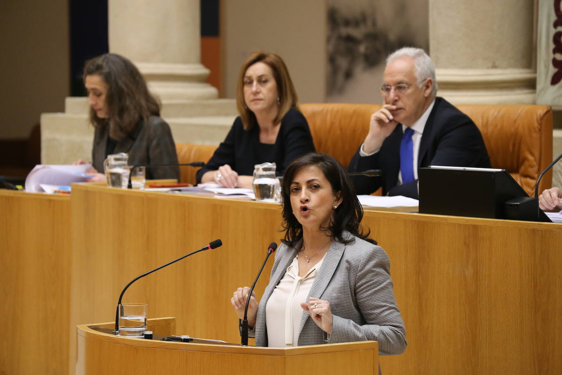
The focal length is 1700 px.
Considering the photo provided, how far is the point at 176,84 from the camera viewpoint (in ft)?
44.4

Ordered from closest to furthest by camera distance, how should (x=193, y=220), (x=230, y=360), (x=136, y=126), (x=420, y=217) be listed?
(x=230, y=360) < (x=420, y=217) < (x=193, y=220) < (x=136, y=126)

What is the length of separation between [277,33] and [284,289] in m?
13.6

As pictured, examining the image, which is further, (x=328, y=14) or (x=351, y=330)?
(x=328, y=14)

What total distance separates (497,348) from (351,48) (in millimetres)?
12023

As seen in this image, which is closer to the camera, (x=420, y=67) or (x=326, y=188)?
(x=326, y=188)

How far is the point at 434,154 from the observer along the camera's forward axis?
23.4ft

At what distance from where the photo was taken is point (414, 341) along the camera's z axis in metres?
5.51

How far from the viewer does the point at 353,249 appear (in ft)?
15.3

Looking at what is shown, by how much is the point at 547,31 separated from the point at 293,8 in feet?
27.8

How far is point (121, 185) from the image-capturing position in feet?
24.6

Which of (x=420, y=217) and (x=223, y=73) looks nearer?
(x=420, y=217)

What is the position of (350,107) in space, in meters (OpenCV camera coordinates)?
(0.39, -0.44, 9.39)

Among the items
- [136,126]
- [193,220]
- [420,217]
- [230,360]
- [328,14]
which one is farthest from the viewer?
[328,14]

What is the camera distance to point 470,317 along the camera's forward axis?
5.25 metres

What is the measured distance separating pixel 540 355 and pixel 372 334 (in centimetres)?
79

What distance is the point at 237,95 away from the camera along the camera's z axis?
819 centimetres

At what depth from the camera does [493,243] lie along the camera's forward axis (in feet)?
16.9

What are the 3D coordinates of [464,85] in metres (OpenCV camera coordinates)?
(1.12, -0.62, 10.37)

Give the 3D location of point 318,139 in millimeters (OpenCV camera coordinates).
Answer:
(212, -272, 9609)

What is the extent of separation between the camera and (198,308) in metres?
6.72

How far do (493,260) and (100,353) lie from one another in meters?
1.30

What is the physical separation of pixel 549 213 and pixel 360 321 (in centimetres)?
117
